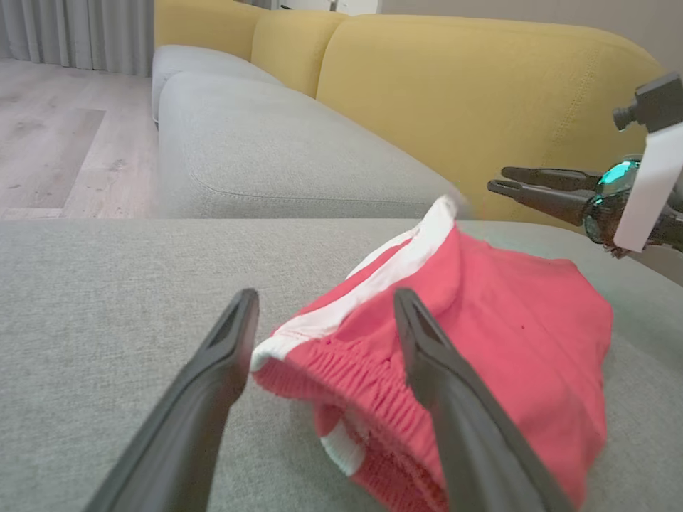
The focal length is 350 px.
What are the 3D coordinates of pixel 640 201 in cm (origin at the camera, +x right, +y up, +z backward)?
(20.6, 3.8, -24.4)

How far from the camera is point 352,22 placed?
1.314 meters

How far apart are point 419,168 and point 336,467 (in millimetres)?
686

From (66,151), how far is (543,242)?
5.192 feet

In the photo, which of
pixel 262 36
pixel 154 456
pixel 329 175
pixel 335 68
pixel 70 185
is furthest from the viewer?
pixel 262 36

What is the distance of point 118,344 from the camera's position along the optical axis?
0.531ft

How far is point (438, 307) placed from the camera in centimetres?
19.2

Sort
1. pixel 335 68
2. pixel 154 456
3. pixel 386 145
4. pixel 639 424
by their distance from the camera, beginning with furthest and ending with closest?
1. pixel 335 68
2. pixel 386 145
3. pixel 639 424
4. pixel 154 456

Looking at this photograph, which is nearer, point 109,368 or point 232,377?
point 232,377

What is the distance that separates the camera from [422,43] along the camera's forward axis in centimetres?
94.0

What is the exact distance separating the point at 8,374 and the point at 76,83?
2884mm

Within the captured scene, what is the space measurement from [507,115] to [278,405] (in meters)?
0.741

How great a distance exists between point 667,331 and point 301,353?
1.245ft

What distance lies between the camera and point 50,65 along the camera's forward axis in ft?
8.255

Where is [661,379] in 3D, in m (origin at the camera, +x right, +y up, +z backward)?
(0.234, -0.090, -0.251)

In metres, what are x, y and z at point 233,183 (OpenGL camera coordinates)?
(-0.153, 0.104, -0.491)

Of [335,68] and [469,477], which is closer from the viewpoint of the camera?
[469,477]

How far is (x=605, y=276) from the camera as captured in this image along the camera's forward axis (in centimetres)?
40.6

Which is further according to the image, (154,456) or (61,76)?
(61,76)

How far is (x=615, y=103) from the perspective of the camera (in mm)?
624

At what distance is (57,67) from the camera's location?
8.203 ft

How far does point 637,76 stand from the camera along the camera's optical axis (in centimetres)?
62.6

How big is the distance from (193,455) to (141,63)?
3.638 metres
